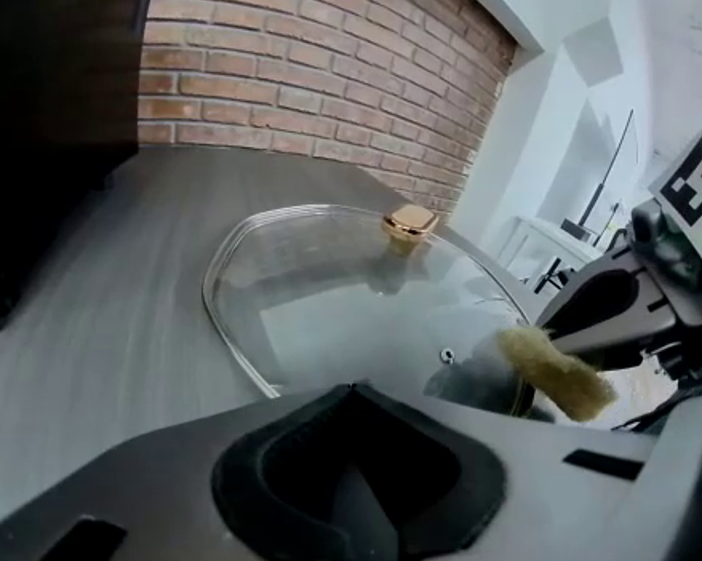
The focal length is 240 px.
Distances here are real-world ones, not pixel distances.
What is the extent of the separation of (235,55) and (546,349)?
739 mm

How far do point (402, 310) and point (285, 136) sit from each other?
60.6 centimetres

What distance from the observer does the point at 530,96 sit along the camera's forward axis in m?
0.656

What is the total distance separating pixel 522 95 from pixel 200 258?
3.863 feet

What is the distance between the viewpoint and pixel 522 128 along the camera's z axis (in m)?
0.722

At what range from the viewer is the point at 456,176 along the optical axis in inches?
37.11

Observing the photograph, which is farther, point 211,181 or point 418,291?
point 211,181

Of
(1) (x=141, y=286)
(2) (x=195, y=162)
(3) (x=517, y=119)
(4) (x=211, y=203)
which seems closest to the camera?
(1) (x=141, y=286)

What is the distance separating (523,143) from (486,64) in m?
0.334

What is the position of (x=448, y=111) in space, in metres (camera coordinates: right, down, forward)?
(0.356, -0.609, 0.723)

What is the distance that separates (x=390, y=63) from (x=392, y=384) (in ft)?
2.656

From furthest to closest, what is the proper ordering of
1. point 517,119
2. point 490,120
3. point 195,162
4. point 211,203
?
point 490,120
point 517,119
point 195,162
point 211,203

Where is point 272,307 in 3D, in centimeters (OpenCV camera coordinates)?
(-5.6, 2.0, 16.7)

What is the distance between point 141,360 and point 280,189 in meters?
0.320

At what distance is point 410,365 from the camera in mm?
155

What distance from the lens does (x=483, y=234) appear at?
37.79 inches

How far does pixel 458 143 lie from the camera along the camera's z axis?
0.831m

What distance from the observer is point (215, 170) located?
1.213 ft

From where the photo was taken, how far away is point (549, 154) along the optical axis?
2.654 feet

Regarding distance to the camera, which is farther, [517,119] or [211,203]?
[517,119]

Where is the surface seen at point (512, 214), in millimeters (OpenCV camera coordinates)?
(721, -285, 939)

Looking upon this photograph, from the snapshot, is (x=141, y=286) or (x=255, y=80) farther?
(x=255, y=80)

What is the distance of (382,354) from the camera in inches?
6.16
